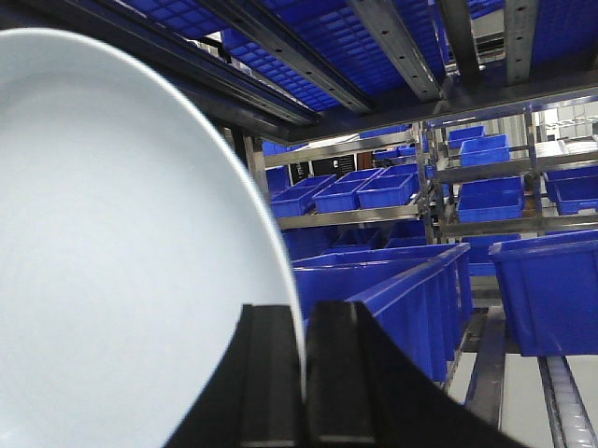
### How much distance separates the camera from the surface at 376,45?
79.5 cm.

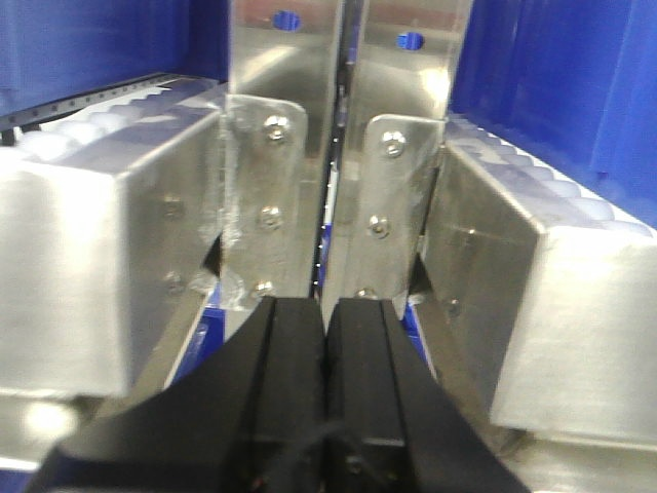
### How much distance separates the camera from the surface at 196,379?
7.2 cm.

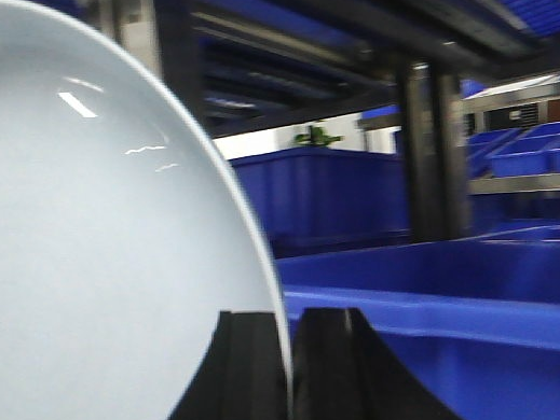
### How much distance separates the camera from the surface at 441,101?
101.8 cm.

